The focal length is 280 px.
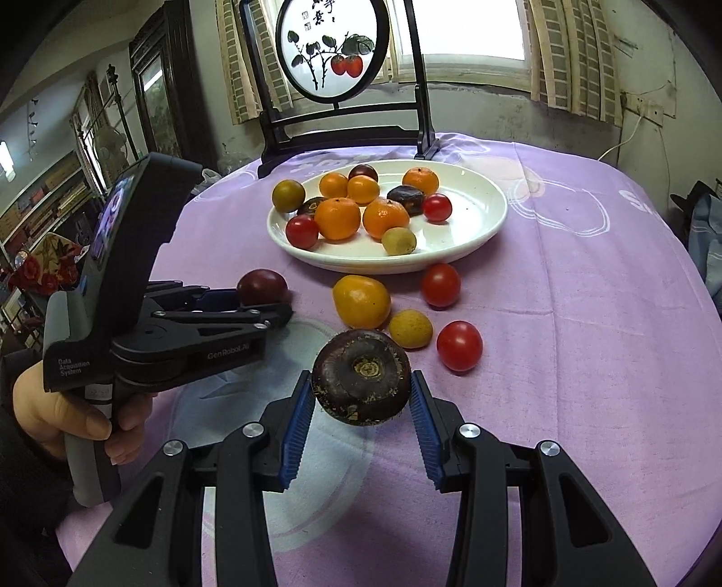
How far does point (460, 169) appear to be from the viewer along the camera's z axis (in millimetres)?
316

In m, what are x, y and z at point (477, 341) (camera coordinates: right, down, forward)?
(0.068, 0.020, 0.154)

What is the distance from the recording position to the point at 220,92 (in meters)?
1.05

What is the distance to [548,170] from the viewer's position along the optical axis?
0.34 m

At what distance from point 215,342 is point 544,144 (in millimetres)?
1175

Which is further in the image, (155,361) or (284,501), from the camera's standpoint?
(284,501)

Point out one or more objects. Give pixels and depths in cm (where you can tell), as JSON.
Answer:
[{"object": "small yellow fruit", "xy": [411, 328], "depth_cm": 17.3}, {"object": "dark brown water chestnut", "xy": [361, 376]}, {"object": "black-framed round painted screen", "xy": [334, 50]}, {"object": "plate", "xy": [479, 203], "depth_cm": 28.5}, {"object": "yellow-orange fruit", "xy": [361, 301], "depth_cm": 18.3}]

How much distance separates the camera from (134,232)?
0.08m

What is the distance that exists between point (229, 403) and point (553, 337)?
23.5 centimetres

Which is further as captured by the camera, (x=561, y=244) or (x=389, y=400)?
(x=561, y=244)

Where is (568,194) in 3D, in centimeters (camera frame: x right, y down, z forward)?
(28.8, -15.7, 28.5)

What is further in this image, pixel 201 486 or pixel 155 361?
pixel 155 361

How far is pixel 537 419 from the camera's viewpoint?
0.426 feet

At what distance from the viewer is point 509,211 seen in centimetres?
27.8

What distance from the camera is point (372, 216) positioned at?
247mm

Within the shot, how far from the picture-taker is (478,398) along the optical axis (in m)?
0.15

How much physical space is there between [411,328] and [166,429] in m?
0.20

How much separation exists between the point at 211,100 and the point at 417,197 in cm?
164.3
